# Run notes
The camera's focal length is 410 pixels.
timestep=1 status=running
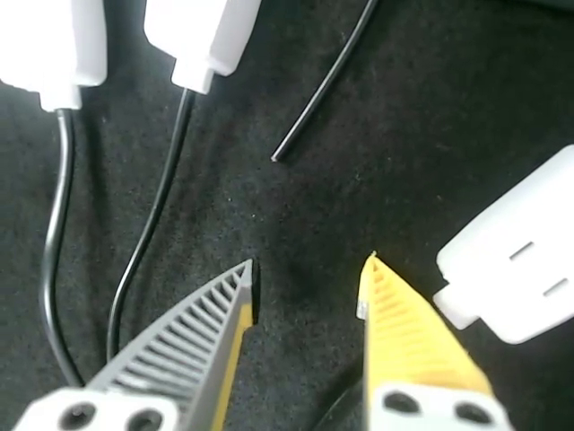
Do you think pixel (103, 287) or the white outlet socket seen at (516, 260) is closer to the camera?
The white outlet socket seen at (516, 260)

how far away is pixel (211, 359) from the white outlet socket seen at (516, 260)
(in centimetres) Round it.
Around 8 cm

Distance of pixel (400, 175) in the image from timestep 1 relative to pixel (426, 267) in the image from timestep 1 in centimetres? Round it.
Around 3 cm

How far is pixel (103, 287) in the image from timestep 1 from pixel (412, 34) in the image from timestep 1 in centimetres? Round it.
Around 13 cm

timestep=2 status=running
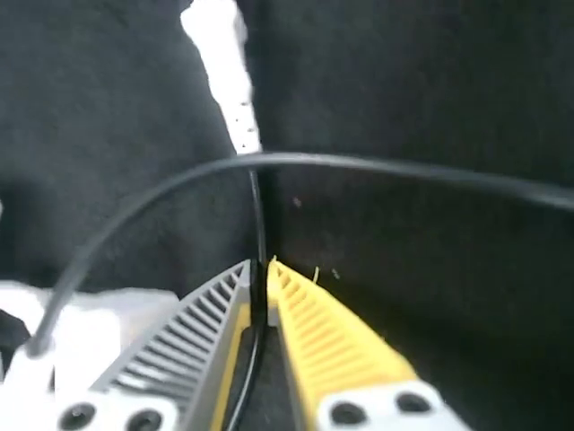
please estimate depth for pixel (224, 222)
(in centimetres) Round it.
Around 12 cm

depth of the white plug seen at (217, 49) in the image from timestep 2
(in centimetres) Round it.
Around 11 cm

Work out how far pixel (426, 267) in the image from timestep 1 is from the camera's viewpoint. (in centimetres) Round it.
Around 12 cm

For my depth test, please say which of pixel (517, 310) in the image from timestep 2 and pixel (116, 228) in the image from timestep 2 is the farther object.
Pixel (116, 228) in the image from timestep 2

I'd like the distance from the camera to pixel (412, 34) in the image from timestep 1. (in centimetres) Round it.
Around 12 cm

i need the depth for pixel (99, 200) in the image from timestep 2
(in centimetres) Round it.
Around 13 cm

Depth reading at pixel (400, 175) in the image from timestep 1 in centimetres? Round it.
Around 12 cm

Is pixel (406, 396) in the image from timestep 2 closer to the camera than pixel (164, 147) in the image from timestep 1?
Yep

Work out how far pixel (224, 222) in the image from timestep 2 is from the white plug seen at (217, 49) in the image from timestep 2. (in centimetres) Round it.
Around 5 cm

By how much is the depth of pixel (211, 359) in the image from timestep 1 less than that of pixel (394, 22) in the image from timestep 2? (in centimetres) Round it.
3 cm

